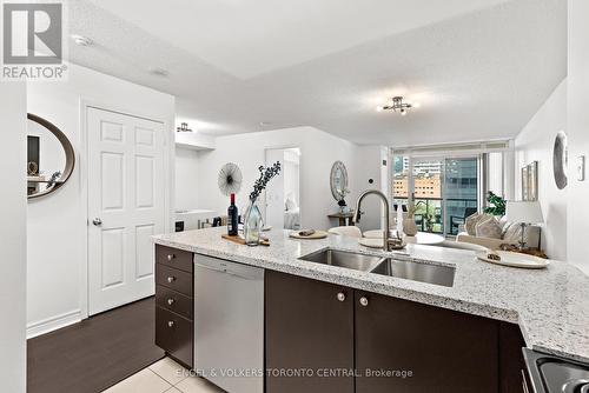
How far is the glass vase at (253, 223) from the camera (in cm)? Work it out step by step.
Edge pixels: (252, 201), (252, 245)
Physical size ~ 28.9 cm
Size in pixels = 245 - 201 = 44 px
Focal length ~ 280 px
Depth = focal length * physical size / size in pixels = 280 * 28.9 / 44 = 183.9 cm
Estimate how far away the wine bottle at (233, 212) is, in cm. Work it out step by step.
Edge pixels: (233, 193), (233, 236)
Physical size ~ 31.6 cm
Size in pixels = 236 - 193 = 43 px
Depth = focal length * physical size / size in pixels = 280 * 31.6 / 43 = 205.8 cm
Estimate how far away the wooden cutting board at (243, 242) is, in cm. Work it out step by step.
Edge pixels: (222, 238), (269, 243)
Physical size ~ 33.1 cm
Size in pixels = sqrt((269 - 222)**2 + (243 - 238)**2) = 47 px
Depth = focal length * physical size / size in pixels = 280 * 33.1 / 47 = 197.2 cm
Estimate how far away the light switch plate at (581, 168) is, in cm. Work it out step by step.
Edge pixels: (581, 154), (581, 181)
Physical size ~ 12.7 cm
Size in pixels = 181 - 154 = 27 px
Depth = focal length * physical size / size in pixels = 280 * 12.7 / 27 = 131.7 cm
